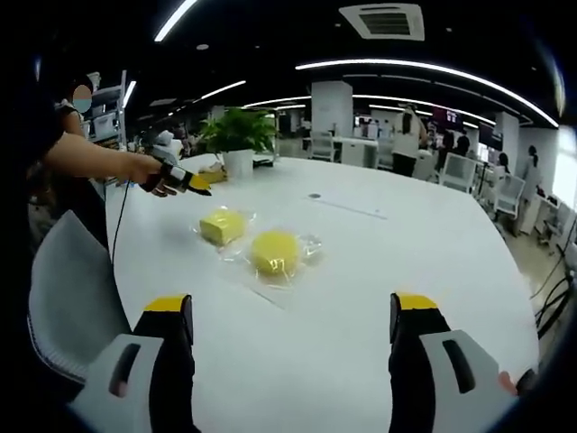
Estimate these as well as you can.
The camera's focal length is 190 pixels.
How far away from the viewer does the white bench at [379, 271] sit?
Answer: About 11.7in.
What distance separates the spot at pixel [174, 157] from the camera?
Answer: About 15.0in.
Estimate the camera's range to the spot at pixel [172, 211].
Answer: About 21.4in.
I'd like the distance from the camera to the spot at pixel [228, 237].
Answer: About 15.1in.
Where along the depth axis is the spot at pixel [273, 104], counting from the camera?
Answer: About 196.4in.
